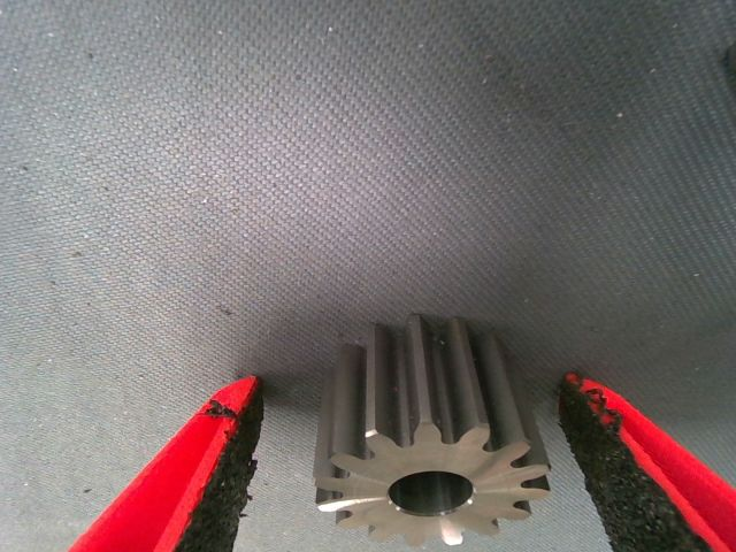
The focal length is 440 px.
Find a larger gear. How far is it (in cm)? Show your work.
Location: (430, 467)
Opposite edges: (320, 419), (540, 442)
Size in the image = √((540 - 320)² + (442 - 419)²) = 221 px
Real size ≈ 3.9 cm
Depth = focal length × real size / size in the image = 440 × 3.9 / 221 = 7.8 cm
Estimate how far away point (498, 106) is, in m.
0.065
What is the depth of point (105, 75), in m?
0.062
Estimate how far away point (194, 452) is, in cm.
7.0
